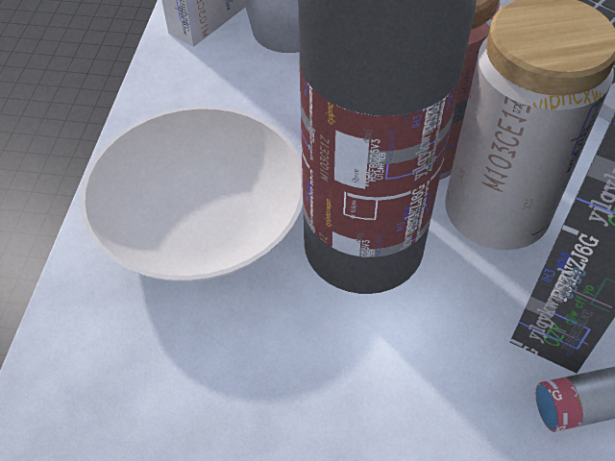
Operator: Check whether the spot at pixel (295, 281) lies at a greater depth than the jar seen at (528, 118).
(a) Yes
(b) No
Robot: (a) Yes
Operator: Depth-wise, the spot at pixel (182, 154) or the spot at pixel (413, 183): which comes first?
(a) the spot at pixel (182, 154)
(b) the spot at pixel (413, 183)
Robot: (b) the spot at pixel (413, 183)
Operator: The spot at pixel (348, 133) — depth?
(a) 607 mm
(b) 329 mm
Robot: (b) 329 mm
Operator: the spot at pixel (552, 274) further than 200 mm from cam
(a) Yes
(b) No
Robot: (a) Yes
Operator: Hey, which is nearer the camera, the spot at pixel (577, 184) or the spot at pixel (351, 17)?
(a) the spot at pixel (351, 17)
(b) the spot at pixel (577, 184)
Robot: (a) the spot at pixel (351, 17)
